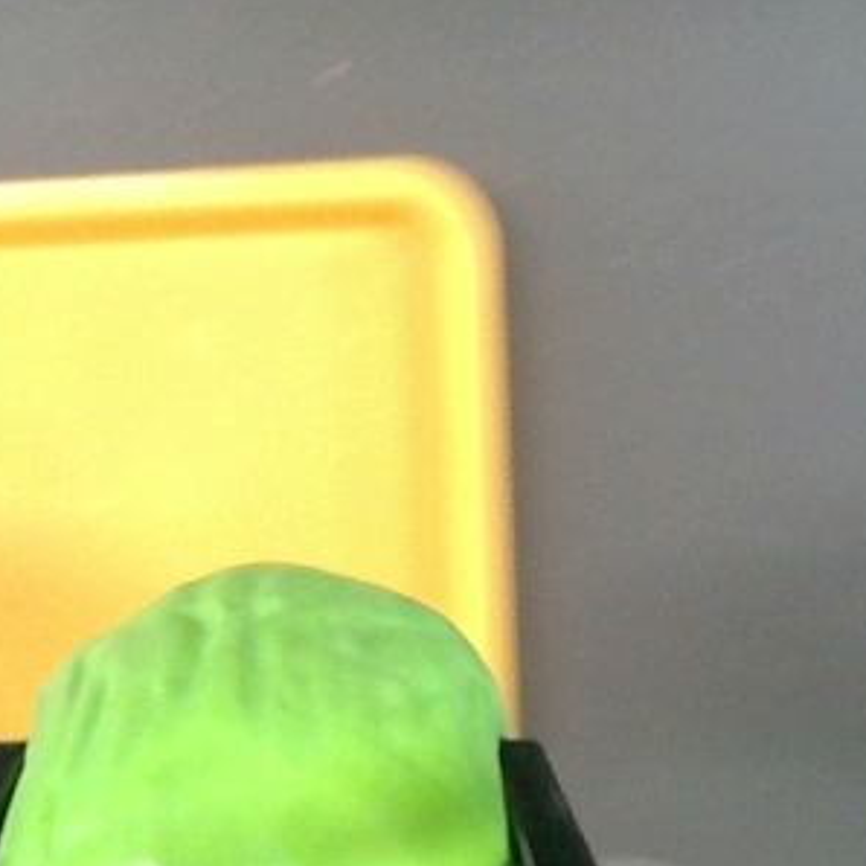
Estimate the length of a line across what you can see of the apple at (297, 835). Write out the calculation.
True size ≈ 5.9 cm
Opposite edges: (1, 835), (510, 835)
Size in the image = 510 - 1 = 509 px
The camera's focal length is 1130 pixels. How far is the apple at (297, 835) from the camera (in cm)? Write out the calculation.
Distance from the camera = focal length × true size / size in the image = 1130 × 5.9 / 509 = 13.1 cm
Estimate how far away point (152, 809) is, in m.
0.125
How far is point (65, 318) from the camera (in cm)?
45.7
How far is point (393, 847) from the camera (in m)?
0.123
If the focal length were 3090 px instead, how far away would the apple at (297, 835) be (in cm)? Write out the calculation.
Distance from the camera = focal length × true size / size in the image = 3090 × 5.9 / 509 = 35.8 cm
